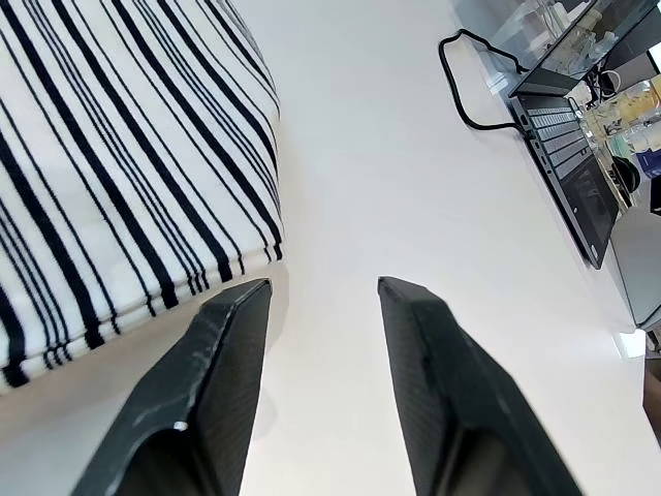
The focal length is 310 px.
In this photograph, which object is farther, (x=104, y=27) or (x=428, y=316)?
(x=104, y=27)

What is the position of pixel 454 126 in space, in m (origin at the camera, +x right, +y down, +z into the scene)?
(0.133, -0.147, 0.331)

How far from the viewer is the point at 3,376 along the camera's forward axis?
3.43 inches

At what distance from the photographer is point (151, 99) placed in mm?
141

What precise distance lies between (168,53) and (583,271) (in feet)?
1.635

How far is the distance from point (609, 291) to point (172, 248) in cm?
56.7

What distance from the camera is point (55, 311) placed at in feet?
0.318

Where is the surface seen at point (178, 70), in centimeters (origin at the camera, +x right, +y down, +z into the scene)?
(-7.4, -9.6, 15.5)

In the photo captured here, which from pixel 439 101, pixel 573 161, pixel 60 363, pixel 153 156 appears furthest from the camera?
pixel 573 161

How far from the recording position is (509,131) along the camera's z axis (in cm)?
42.3

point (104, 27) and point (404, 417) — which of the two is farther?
point (104, 27)

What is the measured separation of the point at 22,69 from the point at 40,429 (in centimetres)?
12.9

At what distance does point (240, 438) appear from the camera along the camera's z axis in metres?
0.072

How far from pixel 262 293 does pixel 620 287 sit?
0.611 meters

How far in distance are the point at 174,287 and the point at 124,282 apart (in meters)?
0.016

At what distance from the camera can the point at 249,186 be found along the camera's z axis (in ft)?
0.497

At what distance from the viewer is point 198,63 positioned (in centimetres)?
16.3

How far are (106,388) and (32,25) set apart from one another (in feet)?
0.483

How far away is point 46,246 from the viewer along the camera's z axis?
0.331 ft

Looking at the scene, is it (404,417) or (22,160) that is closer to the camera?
(404,417)

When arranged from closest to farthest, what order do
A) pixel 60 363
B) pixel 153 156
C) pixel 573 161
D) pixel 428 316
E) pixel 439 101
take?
pixel 428 316 < pixel 60 363 < pixel 153 156 < pixel 439 101 < pixel 573 161

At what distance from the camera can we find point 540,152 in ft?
1.404

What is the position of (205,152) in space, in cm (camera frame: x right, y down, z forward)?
(-5.8, -5.3, 14.6)
